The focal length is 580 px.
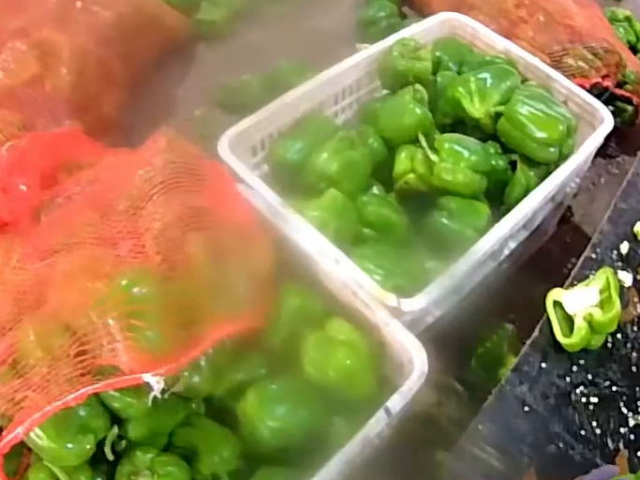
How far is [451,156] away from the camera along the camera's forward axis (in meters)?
0.730

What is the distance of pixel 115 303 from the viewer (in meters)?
0.499

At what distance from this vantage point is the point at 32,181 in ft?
2.514

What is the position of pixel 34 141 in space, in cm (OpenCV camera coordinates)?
(-41.5, -15.3, 76.6)

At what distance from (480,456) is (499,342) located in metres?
0.338

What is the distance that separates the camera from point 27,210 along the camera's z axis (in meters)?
0.741

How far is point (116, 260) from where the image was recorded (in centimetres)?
55.9

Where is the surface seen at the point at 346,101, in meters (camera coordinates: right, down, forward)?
(0.042, -0.217, 0.891)

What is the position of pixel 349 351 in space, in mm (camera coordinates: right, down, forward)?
(32, 118, 609)

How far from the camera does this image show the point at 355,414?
0.610m

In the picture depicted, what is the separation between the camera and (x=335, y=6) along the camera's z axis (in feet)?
4.793

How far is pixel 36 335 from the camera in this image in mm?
554

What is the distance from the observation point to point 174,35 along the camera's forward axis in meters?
1.197
